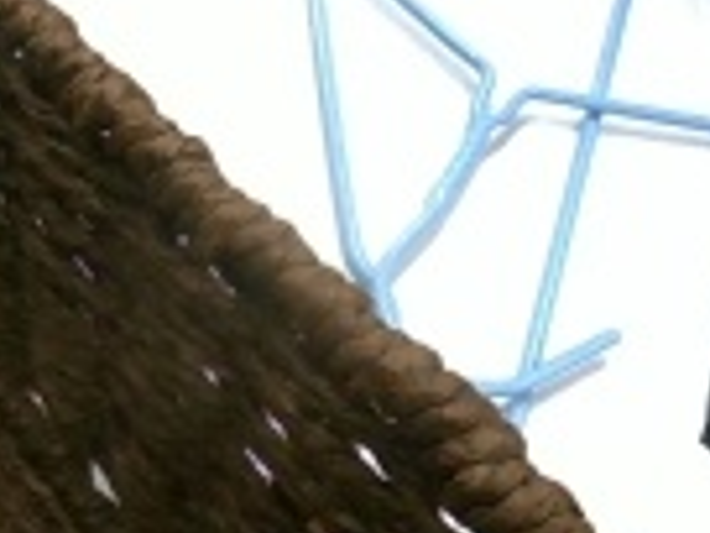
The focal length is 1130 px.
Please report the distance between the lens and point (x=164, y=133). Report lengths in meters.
0.135 m.
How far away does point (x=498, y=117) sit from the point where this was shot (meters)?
0.319 m.
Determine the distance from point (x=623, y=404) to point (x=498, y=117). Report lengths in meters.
0.089 m.
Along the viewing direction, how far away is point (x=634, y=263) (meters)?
0.301 m.
